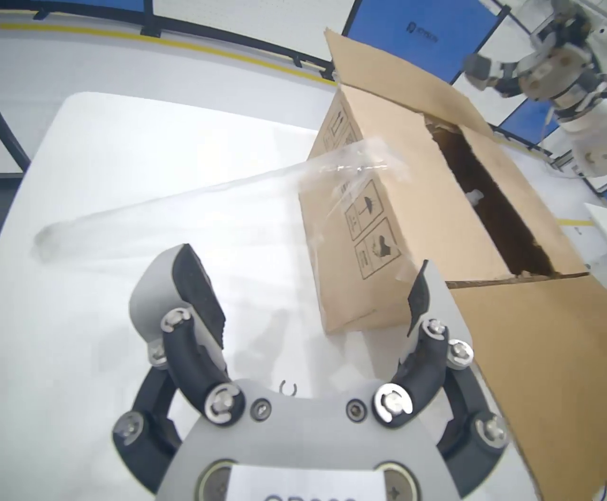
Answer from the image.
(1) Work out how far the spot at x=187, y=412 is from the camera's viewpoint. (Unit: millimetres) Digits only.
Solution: 193
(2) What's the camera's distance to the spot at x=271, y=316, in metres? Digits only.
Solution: 0.259
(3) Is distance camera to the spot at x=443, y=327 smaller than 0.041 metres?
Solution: Nope
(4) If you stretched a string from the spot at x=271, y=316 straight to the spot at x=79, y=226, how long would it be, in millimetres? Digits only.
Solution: 232
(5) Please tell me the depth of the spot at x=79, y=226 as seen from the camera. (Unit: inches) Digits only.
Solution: 9.1
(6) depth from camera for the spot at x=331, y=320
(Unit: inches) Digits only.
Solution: 10.0
